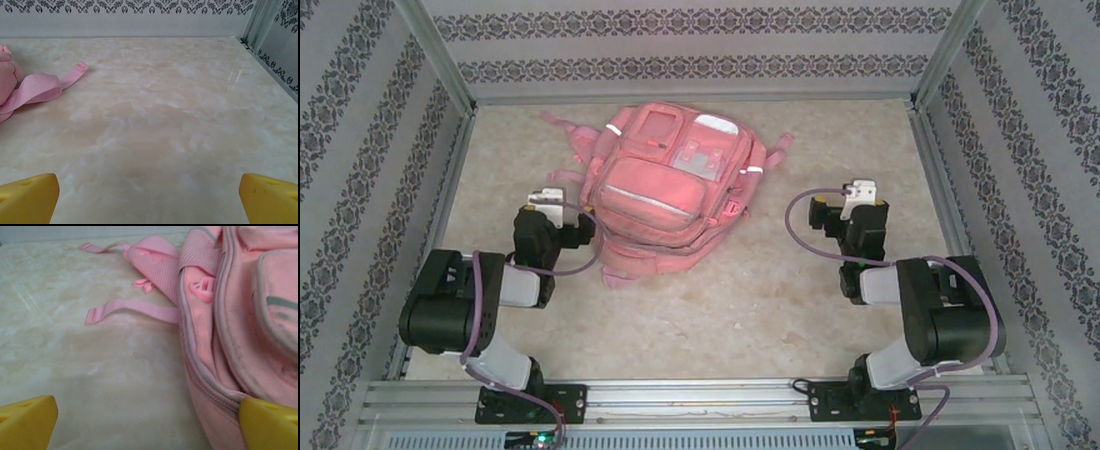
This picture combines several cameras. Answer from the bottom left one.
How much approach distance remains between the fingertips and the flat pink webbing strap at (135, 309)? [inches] 5
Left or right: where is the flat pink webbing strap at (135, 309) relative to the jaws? left
